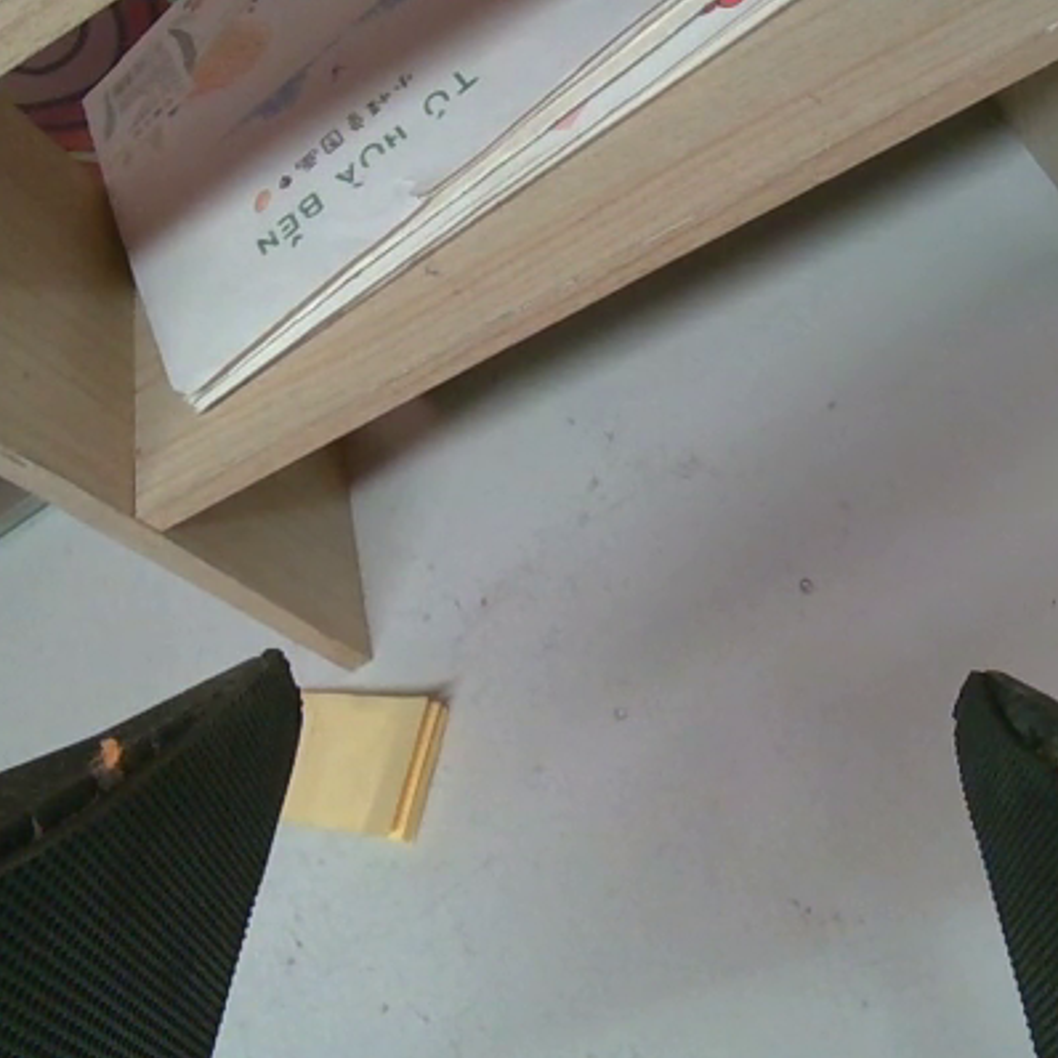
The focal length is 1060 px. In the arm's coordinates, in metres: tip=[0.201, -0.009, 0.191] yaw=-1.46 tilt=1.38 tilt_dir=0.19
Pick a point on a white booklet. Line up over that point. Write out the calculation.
White booklet: pixel (360, 78)
Where the gripper would land: (884, 910)
Error right in the image: about -0.112 m
Error up in the image: about 0.235 m
Image right, in the arm's axes = (cos(yaw), sin(yaw)) = (cos(-1.46), sin(-1.46)) = (0.111, -0.994)
Image up, in the arm's axes = (-sin(yaw), cos(yaw)) = (0.994, 0.111)
Move = error right * image right + error up * image up = -0.112 * (0.111, -0.994) + 0.235 * (0.994, 0.111) = (0.221, 0.137) m
New position = tip + move = (0.201, -0.009) + (0.221, 0.137) = (0.422, 0.128) m
Length of the move = sqrt(0.221^2 + 0.137^2) = 0.260 m
Lined up before moving (within 0.02 m)? 0.260 >= 0.02, so no
